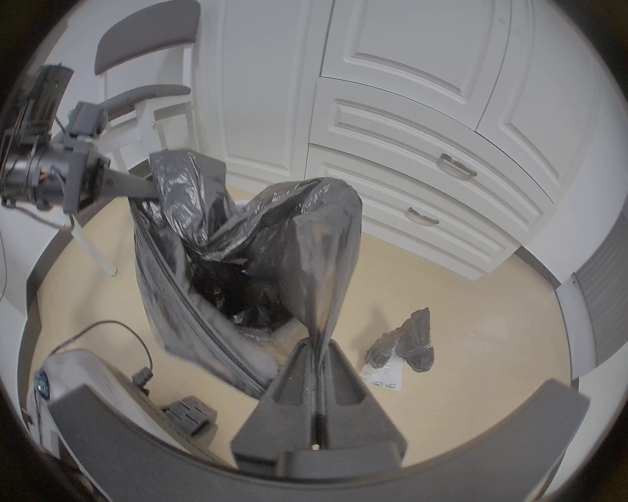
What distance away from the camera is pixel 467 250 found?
470mm

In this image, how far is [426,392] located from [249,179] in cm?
90.2

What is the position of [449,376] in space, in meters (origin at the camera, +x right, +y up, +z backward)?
(0.377, -0.345, -0.323)

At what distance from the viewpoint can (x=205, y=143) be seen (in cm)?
55.2

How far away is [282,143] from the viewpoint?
18.41 inches

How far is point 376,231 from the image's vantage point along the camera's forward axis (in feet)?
1.929

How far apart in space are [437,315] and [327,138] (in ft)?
2.039

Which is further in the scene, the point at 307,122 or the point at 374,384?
the point at 307,122

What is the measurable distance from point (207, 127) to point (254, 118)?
241 millimetres

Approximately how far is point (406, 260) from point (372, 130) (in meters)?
0.441

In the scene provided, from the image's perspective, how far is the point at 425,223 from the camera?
0.479 metres

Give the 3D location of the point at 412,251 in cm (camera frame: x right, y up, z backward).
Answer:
(37.5, 0.1, -58.7)

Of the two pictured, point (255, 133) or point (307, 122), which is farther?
point (255, 133)

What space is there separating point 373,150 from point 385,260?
348mm

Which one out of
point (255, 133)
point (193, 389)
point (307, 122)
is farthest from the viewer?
point (255, 133)

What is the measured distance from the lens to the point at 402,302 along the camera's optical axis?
1.505ft

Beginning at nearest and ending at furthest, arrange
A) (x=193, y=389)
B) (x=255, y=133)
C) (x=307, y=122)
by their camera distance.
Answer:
(x=193, y=389), (x=307, y=122), (x=255, y=133)

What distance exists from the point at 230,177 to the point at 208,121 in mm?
246

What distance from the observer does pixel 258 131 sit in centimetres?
46.1

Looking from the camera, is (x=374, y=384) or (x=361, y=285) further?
(x=361, y=285)

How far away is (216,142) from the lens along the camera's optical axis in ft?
1.744

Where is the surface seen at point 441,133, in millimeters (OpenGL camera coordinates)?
(301, 279, -287)

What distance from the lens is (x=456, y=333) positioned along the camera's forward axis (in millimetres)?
408
